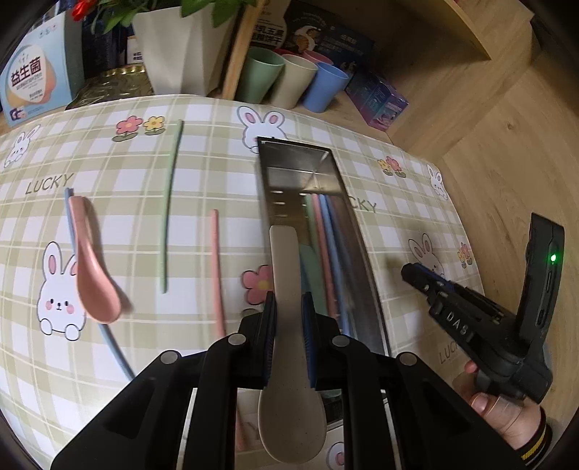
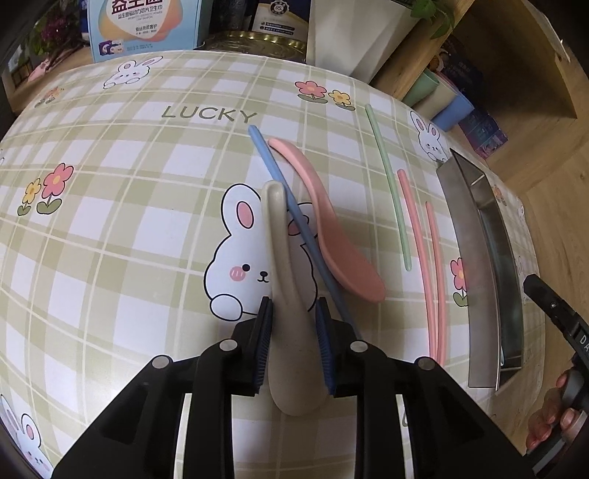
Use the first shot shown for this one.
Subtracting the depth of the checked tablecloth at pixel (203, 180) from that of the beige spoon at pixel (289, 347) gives -4.7 inches.
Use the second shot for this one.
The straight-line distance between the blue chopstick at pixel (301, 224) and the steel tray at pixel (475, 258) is 7.4 inches.
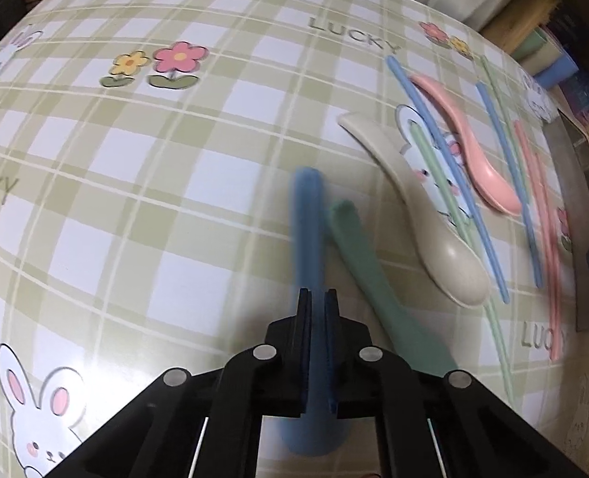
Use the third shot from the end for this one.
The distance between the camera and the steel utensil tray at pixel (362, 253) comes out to 8.1 inches.
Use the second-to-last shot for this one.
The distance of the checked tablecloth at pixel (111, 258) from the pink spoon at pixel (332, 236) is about 5.9 inches.
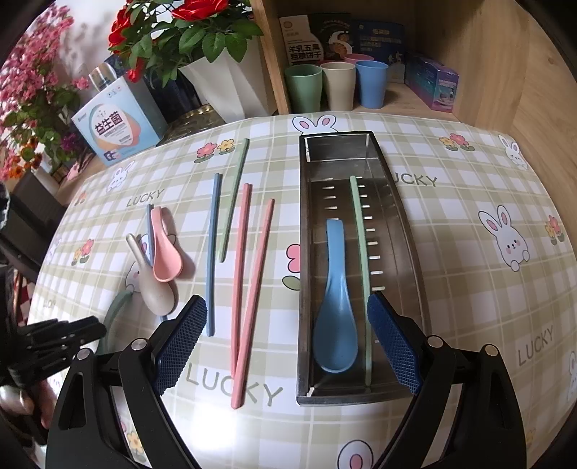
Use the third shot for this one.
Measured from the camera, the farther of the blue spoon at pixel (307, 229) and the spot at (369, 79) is the spot at (369, 79).
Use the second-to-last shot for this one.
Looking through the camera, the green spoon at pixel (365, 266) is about 5.9 inches away.
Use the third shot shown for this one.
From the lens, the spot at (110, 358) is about 4.5 inches away.
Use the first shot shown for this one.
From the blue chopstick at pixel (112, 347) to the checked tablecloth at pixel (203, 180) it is 7.5 inches.
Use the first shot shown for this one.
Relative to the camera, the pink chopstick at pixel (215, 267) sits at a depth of 7.5 inches.
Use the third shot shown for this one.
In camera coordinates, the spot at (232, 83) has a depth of 6.8 inches.
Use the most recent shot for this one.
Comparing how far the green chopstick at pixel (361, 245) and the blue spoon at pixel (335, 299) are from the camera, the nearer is the blue spoon.
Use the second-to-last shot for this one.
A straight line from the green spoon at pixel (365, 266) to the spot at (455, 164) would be 4.5 inches long.
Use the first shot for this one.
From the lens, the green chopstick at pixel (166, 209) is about 7.7 inches away.
